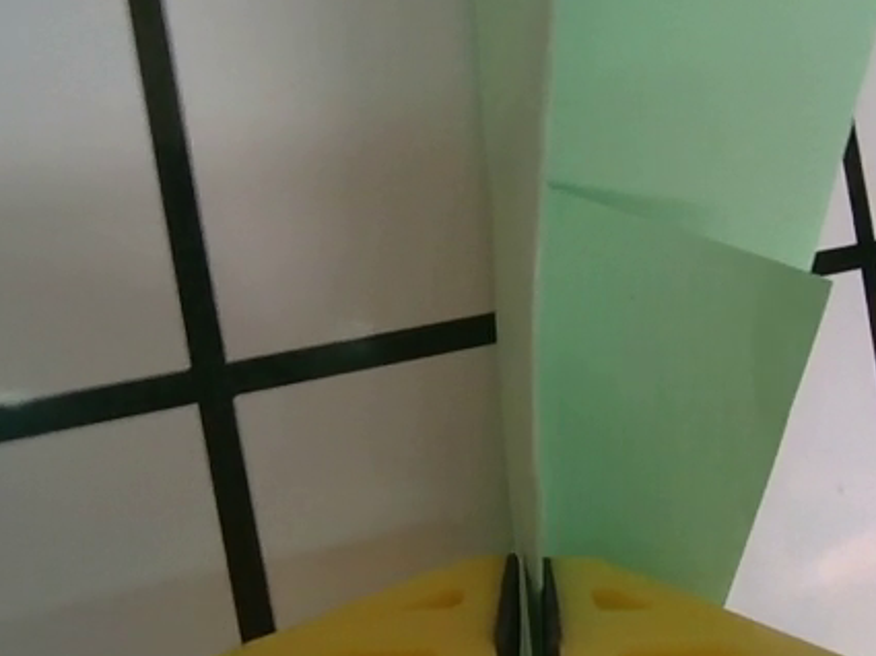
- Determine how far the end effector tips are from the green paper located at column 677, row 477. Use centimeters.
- roughly 2.7 centimeters
